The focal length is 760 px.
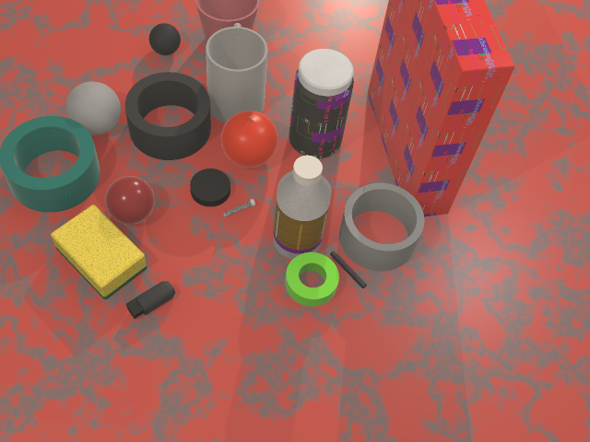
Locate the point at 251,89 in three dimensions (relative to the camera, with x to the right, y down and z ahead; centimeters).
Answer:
(-5.5, -16.4, 94.4)

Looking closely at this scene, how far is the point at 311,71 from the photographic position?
872mm

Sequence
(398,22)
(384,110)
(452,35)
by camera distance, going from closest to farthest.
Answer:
(452,35) → (398,22) → (384,110)

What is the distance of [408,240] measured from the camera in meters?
0.86

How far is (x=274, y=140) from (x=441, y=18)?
0.27 metres

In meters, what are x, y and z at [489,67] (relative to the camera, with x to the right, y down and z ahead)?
(0.185, -0.145, 0.719)

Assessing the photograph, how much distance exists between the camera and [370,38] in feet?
3.60

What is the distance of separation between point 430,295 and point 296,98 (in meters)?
0.28

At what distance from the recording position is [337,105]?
887mm

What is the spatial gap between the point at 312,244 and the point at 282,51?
0.34 m

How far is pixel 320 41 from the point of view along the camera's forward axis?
1.09 metres

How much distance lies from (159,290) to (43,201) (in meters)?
0.18

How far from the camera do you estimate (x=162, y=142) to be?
92.5 centimetres

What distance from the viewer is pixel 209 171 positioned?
0.94m

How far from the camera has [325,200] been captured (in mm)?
813

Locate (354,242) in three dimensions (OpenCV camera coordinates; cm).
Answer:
(6.8, 2.5, 86.8)

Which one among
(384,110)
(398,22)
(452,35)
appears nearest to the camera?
(452,35)

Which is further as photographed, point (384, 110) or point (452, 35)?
point (384, 110)

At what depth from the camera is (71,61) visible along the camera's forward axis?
1032 mm

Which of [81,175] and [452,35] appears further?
[81,175]

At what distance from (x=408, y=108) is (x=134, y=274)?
0.37m

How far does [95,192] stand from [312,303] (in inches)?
11.82
